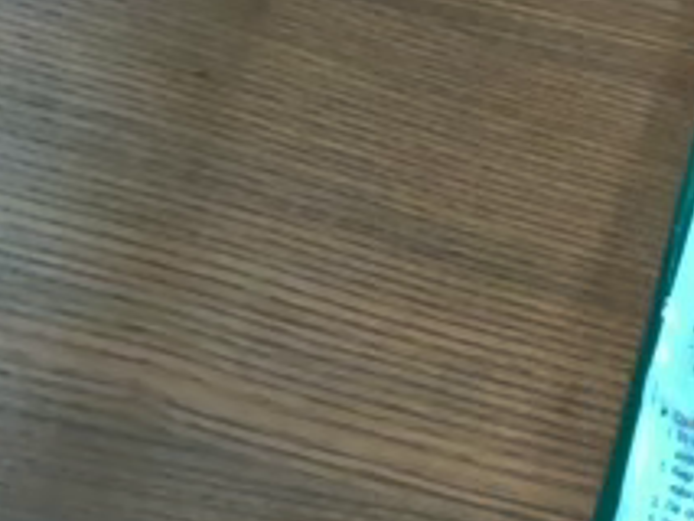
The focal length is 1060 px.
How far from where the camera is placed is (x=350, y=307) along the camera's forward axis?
0.754ft

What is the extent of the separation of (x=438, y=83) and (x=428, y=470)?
8.5 cm

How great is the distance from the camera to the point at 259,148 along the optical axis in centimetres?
23.4

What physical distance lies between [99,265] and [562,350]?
10.0cm

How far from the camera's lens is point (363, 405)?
0.227 meters

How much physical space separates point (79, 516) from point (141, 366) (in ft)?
0.106

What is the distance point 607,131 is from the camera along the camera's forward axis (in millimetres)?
236

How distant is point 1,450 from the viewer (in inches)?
8.88

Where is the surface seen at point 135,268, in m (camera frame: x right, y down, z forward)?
(-0.044, 0.002, 0.230)

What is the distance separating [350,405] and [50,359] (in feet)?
0.204

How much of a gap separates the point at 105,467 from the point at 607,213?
0.394ft

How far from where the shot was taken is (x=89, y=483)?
225 millimetres

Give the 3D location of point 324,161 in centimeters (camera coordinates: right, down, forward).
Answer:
(-0.4, -2.2, 23.4)

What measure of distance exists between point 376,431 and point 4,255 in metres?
0.086

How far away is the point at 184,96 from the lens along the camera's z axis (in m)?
0.235

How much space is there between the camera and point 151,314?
0.751 feet

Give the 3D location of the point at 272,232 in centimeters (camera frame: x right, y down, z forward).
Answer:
(-1.5, -0.6, 23.1)

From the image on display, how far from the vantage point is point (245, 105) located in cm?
23.5
